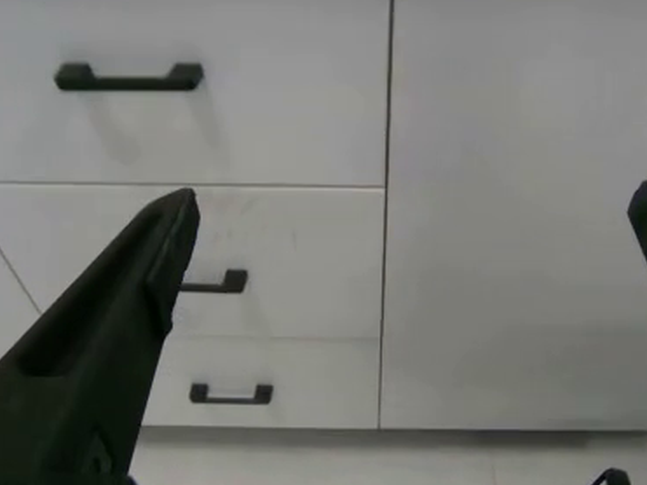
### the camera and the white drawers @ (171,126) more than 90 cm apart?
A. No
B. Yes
A

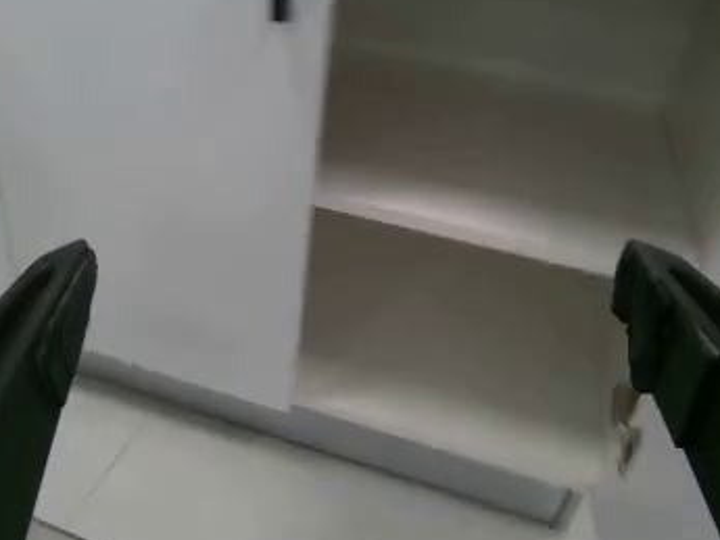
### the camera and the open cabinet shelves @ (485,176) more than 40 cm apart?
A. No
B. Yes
B

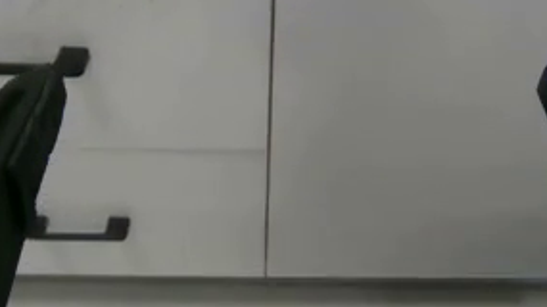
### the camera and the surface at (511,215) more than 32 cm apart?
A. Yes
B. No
A

